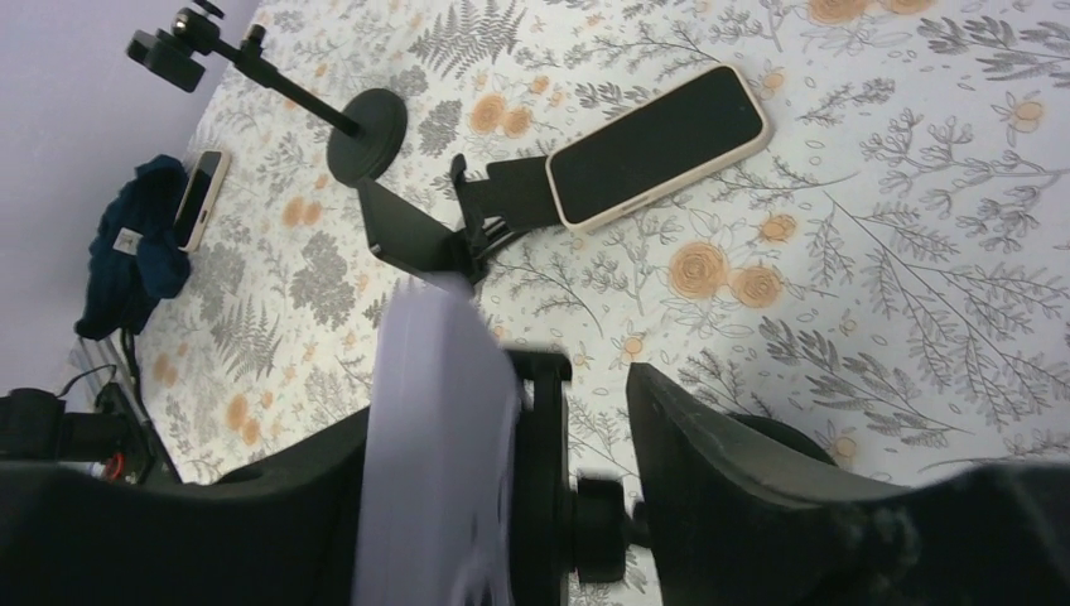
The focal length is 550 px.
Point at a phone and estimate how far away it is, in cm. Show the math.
Pixel: (697, 129)
Edge pixels: (554, 200), (755, 100)
Span in pixels = sqrt((755 - 554)^2 + (200 - 100)^2) = 225 px
Physical span ≈ 15.1 cm
Distance from the camera = focal length * physical span / span in pixels = 550 * 15.1 / 225 = 36.9 cm
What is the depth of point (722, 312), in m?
0.346
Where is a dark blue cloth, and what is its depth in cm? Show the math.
Pixel: (139, 278)
Edge pixels: (127, 328), (159, 156)
Span in pixels = sqrt((159 - 127)^2 + (328 - 156)^2) = 175 px
Physical span ≈ 25.3 cm
Distance from the camera = focal length * physical span / span in pixels = 550 * 25.3 / 175 = 79.5 cm
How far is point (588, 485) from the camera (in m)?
0.136
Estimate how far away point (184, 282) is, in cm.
74.8
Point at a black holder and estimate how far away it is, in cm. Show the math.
Pixel: (506, 201)
Edge pixels: (369, 242), (551, 201)
Span in pixels = sqrt((551 - 369)^2 + (242 - 201)^2) = 187 px
Physical span ≈ 13.7 cm
Distance from the camera = focal length * physical span / span in pixels = 550 * 13.7 / 187 = 40.3 cm
